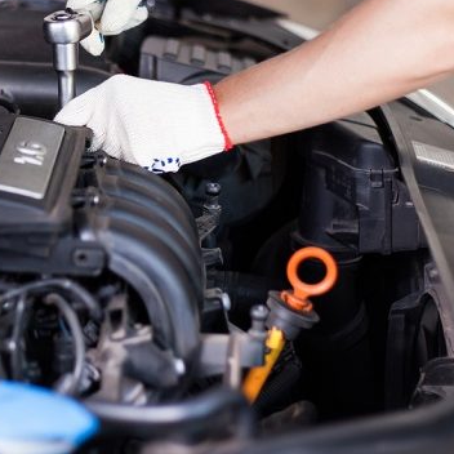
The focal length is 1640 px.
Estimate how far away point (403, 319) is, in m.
1.542
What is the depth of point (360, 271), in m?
1.692
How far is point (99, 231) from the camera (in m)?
1.296
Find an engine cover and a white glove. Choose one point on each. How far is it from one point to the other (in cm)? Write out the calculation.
Engine cover: pixel (3, 219), depth ≈ 128.2 cm
White glove: pixel (150, 121), depth ≈ 152.8 cm
Gap across the image ≈ 14.8 cm
Depth gap = 152.8 - 128.2 = 24.6 cm
Distance = √(gap across the image² + depth gap²) = √(14.8² + 24.6²) = 28.7 cm
